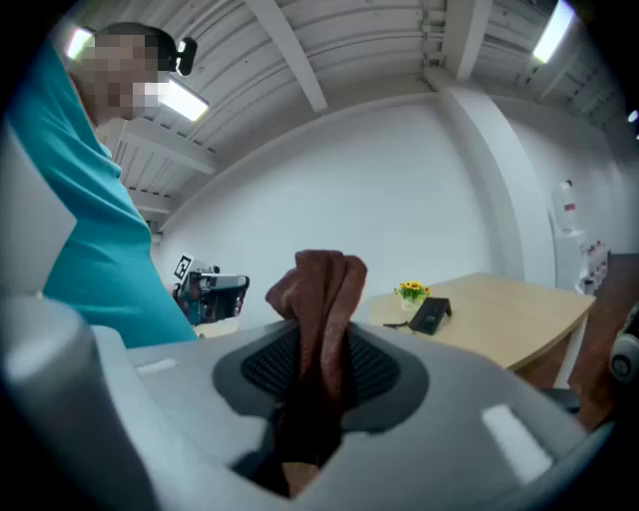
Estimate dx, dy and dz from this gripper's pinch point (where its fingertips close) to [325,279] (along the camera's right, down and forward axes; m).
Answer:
(0.011, -0.033, 0.001)

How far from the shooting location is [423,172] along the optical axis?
3.500 feet

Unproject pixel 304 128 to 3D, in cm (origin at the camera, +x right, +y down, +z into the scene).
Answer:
(-18.6, -136.3, 137.1)

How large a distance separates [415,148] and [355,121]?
2.118 ft

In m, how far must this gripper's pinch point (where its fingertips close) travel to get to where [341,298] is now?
0.03

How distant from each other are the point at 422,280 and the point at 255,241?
5.517 feet

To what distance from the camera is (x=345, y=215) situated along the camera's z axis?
1.29 m

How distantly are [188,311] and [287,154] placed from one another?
167.8 cm

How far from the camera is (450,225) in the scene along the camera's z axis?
1.02 metres

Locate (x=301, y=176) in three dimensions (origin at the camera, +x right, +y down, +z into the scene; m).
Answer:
(-0.199, -0.764, 1.404)

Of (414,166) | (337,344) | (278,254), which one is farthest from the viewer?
(278,254)

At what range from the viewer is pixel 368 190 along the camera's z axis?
4.000 ft

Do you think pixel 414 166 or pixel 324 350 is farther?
pixel 414 166

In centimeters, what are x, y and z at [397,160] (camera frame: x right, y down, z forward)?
(67.8, -81.8, 112.6)

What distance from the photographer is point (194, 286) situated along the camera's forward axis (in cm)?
28.0

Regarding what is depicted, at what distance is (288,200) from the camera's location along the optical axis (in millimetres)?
1450

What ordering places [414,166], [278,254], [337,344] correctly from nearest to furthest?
[337,344]
[414,166]
[278,254]

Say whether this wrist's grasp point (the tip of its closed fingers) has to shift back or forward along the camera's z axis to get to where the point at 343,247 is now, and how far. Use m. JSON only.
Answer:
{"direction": "forward", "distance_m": 1.194}

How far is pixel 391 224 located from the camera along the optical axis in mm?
1175

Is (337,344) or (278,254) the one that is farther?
(278,254)

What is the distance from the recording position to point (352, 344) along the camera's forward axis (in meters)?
0.09

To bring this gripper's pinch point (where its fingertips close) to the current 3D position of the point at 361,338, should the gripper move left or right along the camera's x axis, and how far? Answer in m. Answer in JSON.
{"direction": "right", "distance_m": 0.032}

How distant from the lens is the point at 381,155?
3.821ft

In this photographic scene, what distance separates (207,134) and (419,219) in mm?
2606

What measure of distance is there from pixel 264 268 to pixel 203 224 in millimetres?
1291

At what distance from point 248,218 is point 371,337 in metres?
1.80

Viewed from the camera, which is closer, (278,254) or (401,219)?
(401,219)
